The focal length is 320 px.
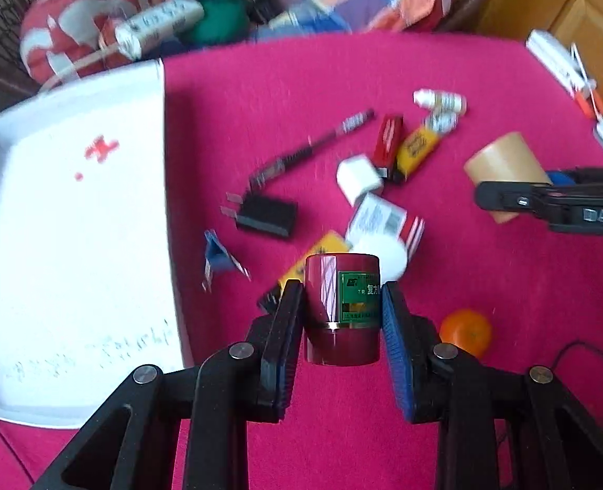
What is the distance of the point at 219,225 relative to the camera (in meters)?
0.250

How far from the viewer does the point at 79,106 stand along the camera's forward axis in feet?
0.884

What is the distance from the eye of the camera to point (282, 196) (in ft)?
0.864

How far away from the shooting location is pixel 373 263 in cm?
11.6

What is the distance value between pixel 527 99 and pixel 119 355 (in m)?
0.561

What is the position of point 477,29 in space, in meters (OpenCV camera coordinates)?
(0.392, -0.490, 0.534)

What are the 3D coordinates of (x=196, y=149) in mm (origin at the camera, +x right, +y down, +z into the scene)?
(-98, -85, 275)

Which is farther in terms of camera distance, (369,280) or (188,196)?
(188,196)

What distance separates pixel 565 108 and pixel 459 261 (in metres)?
0.379

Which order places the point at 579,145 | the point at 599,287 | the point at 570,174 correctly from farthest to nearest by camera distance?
1. the point at 579,145
2. the point at 599,287
3. the point at 570,174

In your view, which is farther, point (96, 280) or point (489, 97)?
point (489, 97)

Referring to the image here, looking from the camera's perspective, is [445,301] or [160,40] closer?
[445,301]

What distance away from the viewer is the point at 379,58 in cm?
34.3

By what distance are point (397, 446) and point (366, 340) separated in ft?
0.503

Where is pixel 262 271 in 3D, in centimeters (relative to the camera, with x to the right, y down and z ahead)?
(-2.9, 2.0, 23.9)

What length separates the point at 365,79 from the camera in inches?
12.78

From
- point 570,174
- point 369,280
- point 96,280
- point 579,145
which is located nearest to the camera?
point 369,280

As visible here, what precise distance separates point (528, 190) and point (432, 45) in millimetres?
337

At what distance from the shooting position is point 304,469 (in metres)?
0.189

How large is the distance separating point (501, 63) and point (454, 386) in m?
0.519

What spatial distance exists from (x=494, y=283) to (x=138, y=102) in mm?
393

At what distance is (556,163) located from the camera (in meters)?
0.305

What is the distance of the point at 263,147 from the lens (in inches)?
11.05
